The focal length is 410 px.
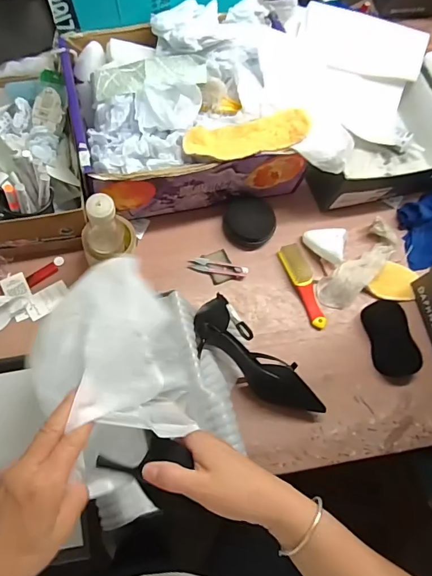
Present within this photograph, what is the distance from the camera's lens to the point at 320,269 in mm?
799

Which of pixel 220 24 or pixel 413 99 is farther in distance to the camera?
pixel 413 99

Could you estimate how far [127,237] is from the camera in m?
0.681

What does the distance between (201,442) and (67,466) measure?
133mm

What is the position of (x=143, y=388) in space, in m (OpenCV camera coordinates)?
(-0.068, 0.093, 0.366)

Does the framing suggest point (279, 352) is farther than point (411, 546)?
No

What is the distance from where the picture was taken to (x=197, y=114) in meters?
0.702

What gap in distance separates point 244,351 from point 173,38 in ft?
1.708

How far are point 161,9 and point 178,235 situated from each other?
390 millimetres

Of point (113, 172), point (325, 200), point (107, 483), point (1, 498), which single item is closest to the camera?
point (1, 498)

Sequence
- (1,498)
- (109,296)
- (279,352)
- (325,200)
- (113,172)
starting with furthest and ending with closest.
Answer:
(325,200), (279,352), (113,172), (109,296), (1,498)

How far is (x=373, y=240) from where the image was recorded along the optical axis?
847mm

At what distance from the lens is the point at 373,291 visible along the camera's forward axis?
2.559ft

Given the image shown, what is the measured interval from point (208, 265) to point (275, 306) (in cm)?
13.7

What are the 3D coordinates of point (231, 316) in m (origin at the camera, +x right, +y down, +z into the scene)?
(0.018, 0.051, 0.698)

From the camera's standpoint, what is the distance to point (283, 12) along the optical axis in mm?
834

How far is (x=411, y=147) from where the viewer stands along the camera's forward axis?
926 millimetres

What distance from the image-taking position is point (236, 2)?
30.99 inches

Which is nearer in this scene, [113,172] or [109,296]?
[109,296]

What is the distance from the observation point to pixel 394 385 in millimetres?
735

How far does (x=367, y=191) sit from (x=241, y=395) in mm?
430

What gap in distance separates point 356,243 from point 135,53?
0.532 metres

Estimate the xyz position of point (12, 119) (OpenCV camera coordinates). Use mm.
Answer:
(-377, -308, 729)
